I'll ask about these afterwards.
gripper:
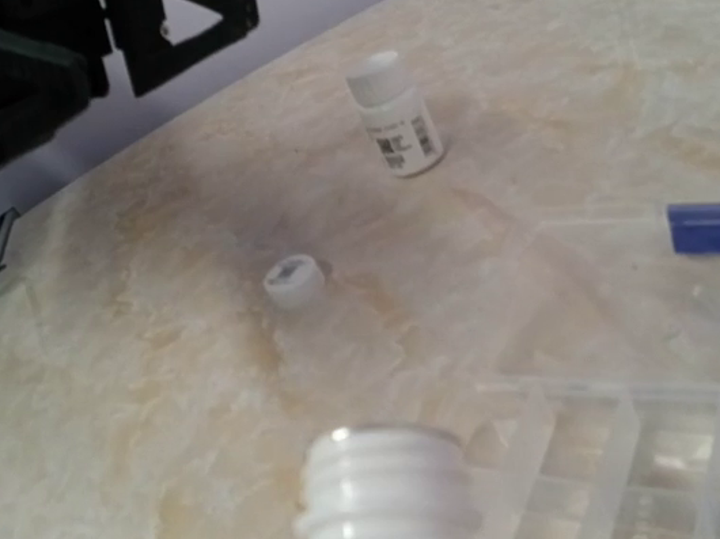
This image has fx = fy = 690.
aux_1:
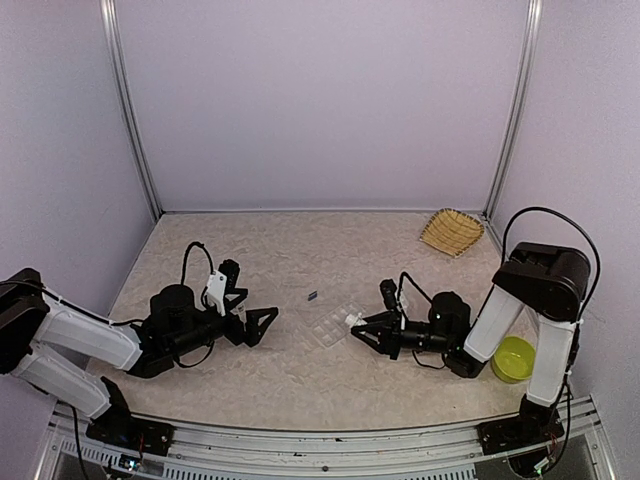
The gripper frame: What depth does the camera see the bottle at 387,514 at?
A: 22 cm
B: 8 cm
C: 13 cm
B
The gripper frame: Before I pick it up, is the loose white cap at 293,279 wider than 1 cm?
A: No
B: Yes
B
